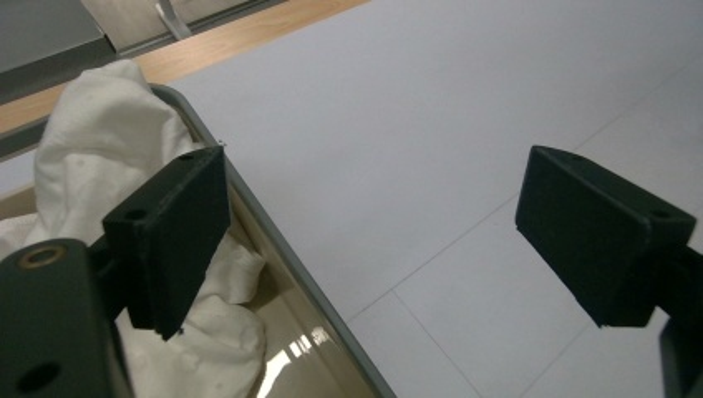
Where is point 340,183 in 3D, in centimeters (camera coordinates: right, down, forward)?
(-0.9, -1.3, 28.8)

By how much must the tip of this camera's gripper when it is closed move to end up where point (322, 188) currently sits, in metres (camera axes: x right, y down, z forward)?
(-0.028, -0.004, 0.178)

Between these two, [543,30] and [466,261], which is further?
[543,30]

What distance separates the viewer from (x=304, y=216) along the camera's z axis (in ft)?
0.89

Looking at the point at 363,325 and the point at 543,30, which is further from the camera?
the point at 543,30

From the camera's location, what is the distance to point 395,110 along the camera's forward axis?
337mm

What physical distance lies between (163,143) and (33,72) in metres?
1.60

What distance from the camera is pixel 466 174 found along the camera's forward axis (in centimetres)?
29.4

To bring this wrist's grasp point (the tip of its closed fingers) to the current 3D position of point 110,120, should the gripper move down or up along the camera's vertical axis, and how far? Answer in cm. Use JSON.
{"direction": "up", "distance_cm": 3.3}

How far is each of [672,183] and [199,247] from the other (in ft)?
1.19

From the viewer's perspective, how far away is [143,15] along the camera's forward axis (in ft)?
5.26

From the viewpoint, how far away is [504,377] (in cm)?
20.9

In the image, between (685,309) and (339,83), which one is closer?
(685,309)

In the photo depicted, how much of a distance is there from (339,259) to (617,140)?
271 millimetres

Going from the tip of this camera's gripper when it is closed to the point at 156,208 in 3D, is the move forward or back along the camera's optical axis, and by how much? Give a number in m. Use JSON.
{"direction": "back", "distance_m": 0.041}

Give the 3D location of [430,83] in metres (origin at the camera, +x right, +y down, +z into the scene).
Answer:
(0.078, -0.115, 0.358)

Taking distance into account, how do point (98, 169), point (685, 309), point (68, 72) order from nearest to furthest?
point (685, 309), point (98, 169), point (68, 72)

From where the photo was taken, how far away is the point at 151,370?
17.8cm

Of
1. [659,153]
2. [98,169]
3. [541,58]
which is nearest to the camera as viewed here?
[98,169]

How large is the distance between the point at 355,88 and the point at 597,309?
1.026 ft

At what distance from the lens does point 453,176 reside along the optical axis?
0.29 m

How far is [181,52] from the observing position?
1.395 ft

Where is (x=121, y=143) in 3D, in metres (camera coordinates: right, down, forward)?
(-0.115, -0.028, 0.178)

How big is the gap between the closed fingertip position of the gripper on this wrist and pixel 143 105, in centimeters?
13.3

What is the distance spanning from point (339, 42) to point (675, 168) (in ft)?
1.10

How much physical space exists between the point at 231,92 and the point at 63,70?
56.92 inches

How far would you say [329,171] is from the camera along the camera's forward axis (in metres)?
0.29
